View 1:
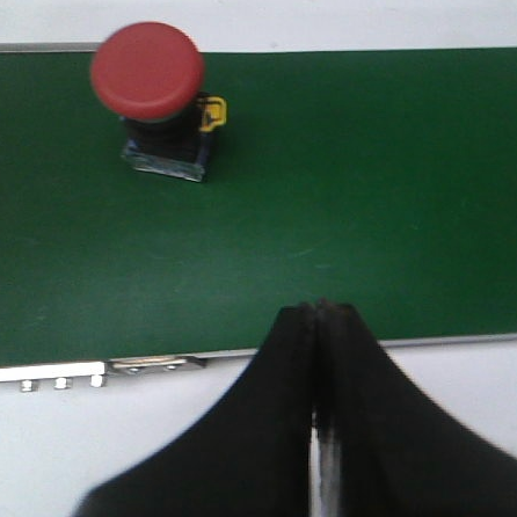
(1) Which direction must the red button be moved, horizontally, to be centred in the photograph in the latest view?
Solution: right
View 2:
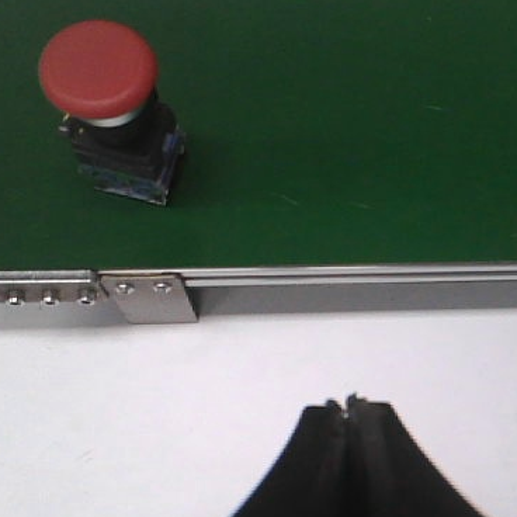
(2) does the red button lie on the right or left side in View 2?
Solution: left
